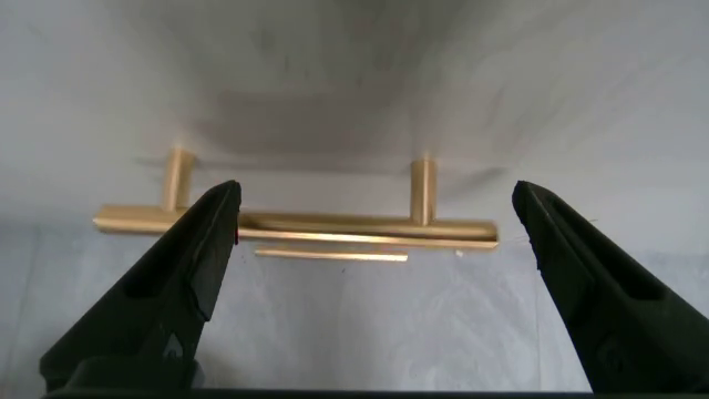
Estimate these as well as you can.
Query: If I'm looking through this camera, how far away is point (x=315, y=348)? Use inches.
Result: 19.6 in
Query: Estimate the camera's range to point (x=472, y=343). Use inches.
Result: 19.4 in
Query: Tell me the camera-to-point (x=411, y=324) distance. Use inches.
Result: 19.6 in
